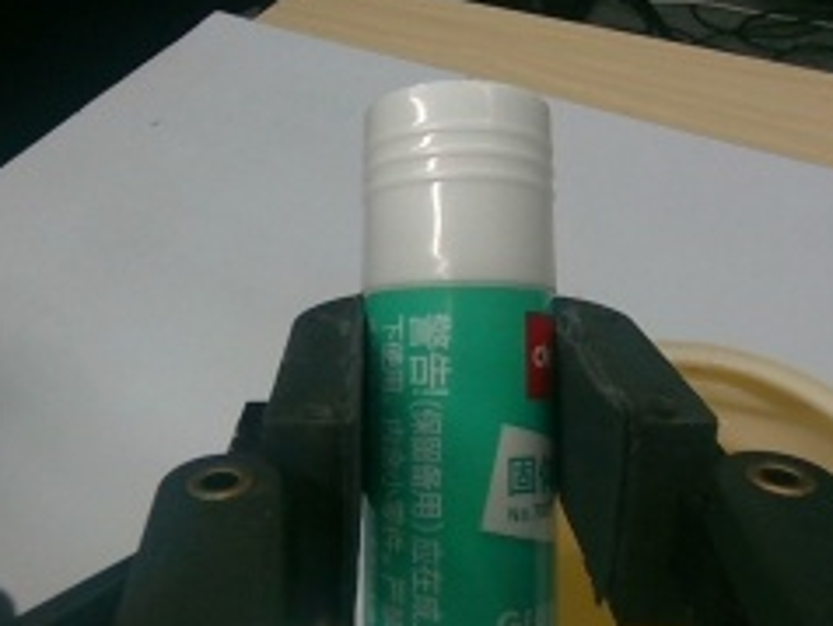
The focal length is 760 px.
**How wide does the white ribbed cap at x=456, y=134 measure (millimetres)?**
20 millimetres

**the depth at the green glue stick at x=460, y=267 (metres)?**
0.078 metres

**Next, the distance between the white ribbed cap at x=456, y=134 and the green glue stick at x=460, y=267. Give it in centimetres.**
1.4 centimetres

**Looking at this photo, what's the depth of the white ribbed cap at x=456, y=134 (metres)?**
0.080 metres

